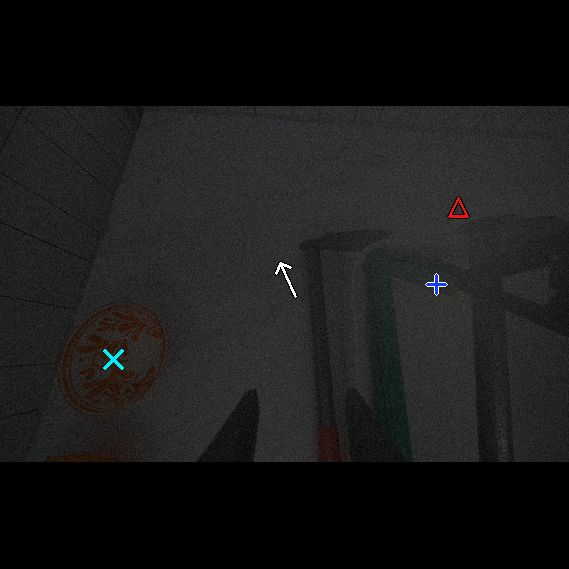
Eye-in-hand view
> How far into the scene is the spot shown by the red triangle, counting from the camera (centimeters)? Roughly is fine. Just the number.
35
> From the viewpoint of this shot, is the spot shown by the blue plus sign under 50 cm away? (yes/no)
yes
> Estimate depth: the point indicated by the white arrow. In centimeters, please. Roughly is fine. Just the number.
32
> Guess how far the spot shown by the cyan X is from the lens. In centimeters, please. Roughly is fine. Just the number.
25
